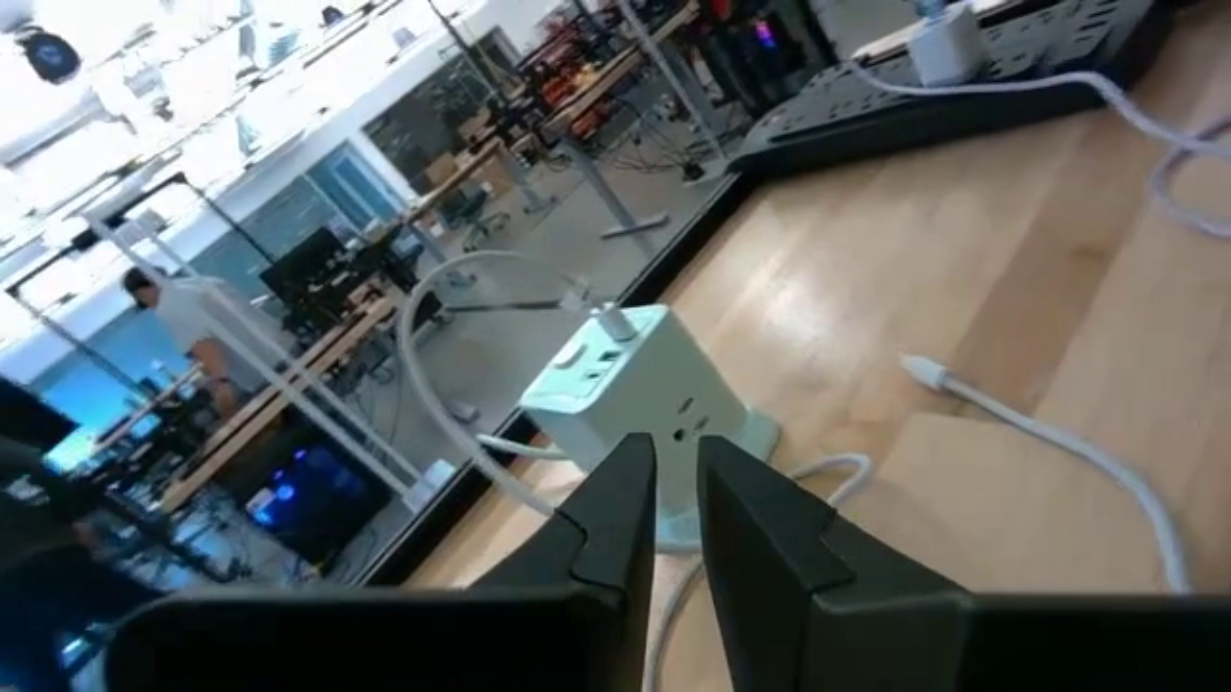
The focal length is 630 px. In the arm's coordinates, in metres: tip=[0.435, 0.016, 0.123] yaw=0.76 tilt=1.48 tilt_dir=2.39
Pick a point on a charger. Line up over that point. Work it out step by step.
Charger: pixel (626, 393)
Spot straight below the gripper: below the picture
Offset right in the picture ~ -0.043 m
Offset up in the picture ~ 0.135 m
Picture right, in the arm's axes = (cos(yaw), sin(yaw)) = (cos(0.76), sin(0.76)) = (0.725, 0.689)
Picture up, in the arm's axes = (-sin(yaw), cos(yaw)) = (-0.689, 0.725)
Move = offset right * picture right + offset up * picture up = -0.043 * (0.725, 0.689) + 0.135 * (-0.689, 0.725) = (-0.124, 0.068) m
Target = tip + move = (0.435, 0.016) + (-0.124, 0.068) = (0.311, 0.084) m
Distance to move = sqrt((-0.124)**2 + 0.068**2) = 0.141 m
Lined up before moving (within 0.02 m)? 0.141 >= 0.02, so no
